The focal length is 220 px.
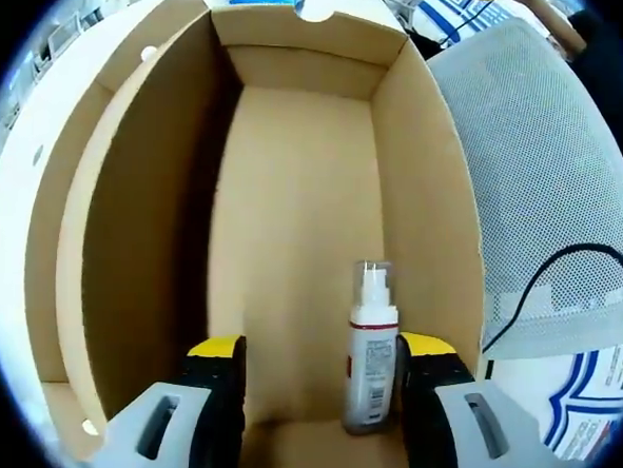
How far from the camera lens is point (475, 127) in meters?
0.212

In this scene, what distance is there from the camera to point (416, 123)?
0.388 ft

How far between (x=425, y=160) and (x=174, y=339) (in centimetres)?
18.5

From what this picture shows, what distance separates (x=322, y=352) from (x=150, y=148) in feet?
0.528

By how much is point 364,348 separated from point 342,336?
0.027 m

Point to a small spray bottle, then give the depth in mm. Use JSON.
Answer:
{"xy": [369, 350], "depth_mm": 116}

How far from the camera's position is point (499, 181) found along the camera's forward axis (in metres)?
0.189

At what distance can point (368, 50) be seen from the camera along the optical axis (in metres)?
0.126

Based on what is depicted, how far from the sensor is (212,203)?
14.4 cm

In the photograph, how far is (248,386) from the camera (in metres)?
0.123

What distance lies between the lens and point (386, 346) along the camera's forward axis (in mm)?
118

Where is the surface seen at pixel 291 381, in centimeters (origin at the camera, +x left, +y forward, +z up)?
(1.5, 12.9, -10.1)

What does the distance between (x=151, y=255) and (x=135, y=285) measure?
2.0cm

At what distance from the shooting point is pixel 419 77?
4.25 inches

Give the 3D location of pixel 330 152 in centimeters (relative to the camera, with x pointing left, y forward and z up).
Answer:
(-1.5, 16.9, 6.5)

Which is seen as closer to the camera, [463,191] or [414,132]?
[463,191]

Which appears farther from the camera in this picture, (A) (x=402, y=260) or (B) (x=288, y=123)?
(B) (x=288, y=123)
